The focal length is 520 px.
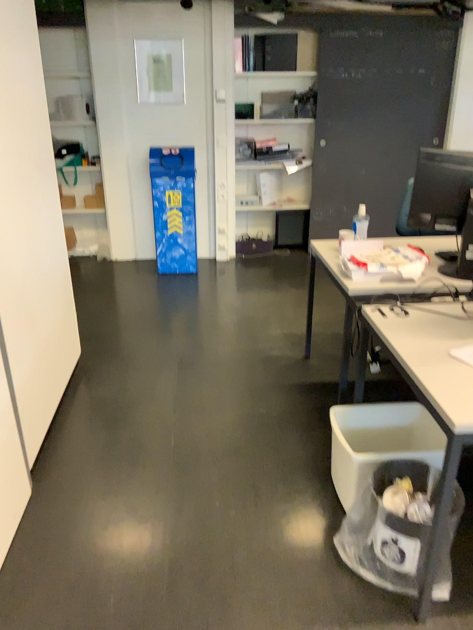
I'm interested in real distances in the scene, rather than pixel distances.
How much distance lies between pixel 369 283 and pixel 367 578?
116 centimetres

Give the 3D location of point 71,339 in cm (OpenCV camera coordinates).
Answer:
(-91, 17, 289)

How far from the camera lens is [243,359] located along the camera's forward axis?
3.23 meters

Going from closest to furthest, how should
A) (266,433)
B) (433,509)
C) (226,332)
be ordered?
1. (433,509)
2. (266,433)
3. (226,332)

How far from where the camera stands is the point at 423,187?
7.78 feet

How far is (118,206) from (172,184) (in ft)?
2.61

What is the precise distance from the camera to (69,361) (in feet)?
9.32

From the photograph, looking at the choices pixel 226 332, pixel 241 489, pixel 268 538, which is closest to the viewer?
pixel 268 538

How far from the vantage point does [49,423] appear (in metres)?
2.56

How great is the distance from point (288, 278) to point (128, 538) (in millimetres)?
3058

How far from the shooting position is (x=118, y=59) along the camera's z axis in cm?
448

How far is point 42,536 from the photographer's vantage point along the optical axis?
76.1 inches

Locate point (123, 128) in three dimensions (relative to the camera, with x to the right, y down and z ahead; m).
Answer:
(-1.01, -1.62, 4.70)

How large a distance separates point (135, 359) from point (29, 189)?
1312 mm

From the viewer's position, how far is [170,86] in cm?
457

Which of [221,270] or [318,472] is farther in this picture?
[221,270]

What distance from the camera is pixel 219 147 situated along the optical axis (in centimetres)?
483

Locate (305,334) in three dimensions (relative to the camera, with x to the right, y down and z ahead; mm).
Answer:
(422, 161, 3162)

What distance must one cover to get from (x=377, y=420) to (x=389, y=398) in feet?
2.53

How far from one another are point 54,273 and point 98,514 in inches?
47.8

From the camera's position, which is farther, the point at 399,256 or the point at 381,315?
the point at 399,256

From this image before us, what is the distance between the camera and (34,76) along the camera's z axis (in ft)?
7.90
